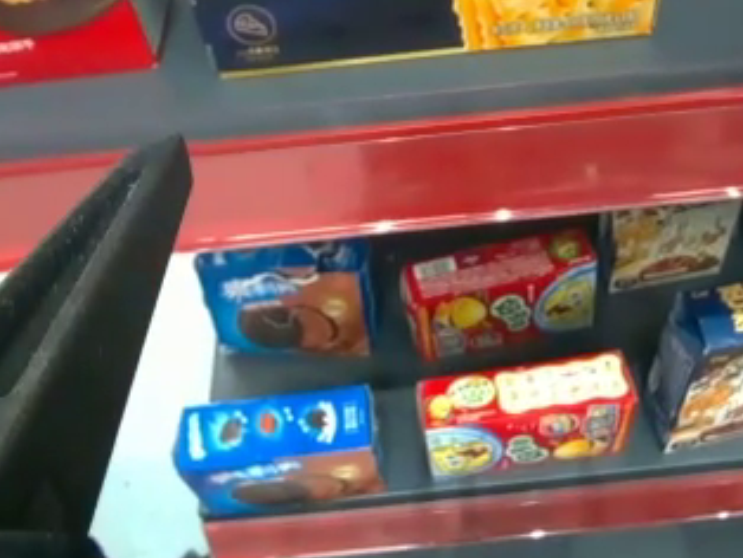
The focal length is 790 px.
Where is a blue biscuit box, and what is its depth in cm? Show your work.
Position in the image: (270, 452)
Opposite edges: (176, 465), (373, 441)
Apparent size = √((373 - 176)² + (465 - 441)²) = 198 px
Actual size ≈ 12.7 cm
Distance = focal length · actual size / apparent size = 790 · 12.7 / 198 = 50.7 cm
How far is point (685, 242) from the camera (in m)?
0.589
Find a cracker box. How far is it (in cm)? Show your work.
Position in the image: (533, 414)
Opposite edges: (425, 431), (635, 398)
Apparent size = √((635 - 425)² + (431 - 398)²) = 213 px
Actual size ≈ 14.3 cm
Distance = focal length · actual size / apparent size = 790 · 14.3 / 213 = 53.0 cm
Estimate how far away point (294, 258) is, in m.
0.541
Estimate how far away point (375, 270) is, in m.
0.593
